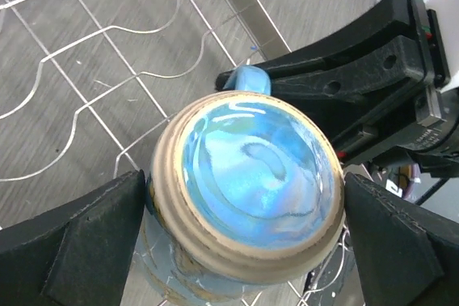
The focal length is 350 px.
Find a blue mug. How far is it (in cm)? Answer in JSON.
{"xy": [242, 226], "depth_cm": 12.7}
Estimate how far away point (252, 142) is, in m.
0.145
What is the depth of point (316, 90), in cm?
19.4
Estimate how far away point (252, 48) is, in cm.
38.2
